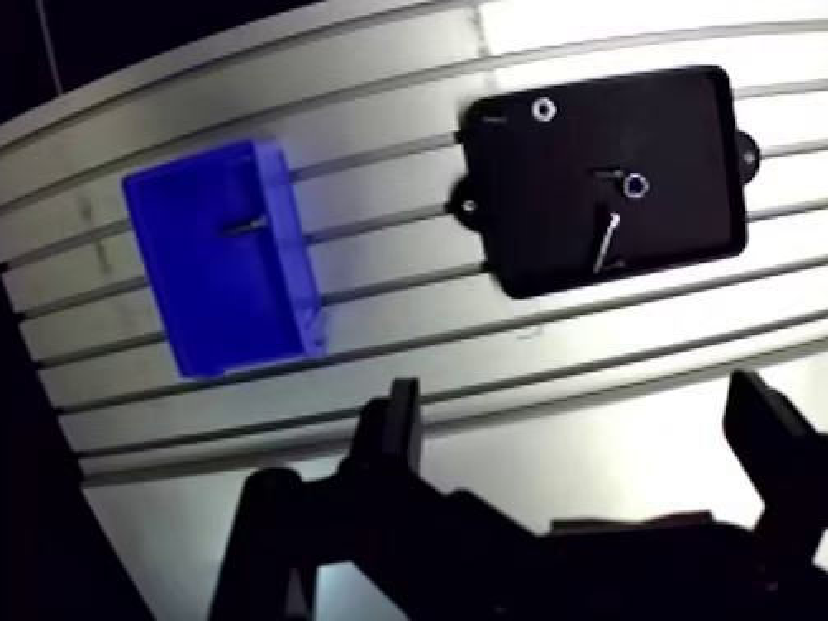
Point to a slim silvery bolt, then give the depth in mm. (609, 238), 462 mm
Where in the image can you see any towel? not in this picture
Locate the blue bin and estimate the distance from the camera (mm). (214, 306), 485 mm
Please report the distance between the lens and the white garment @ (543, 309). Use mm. can't see any white garment
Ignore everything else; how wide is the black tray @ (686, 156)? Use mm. 151
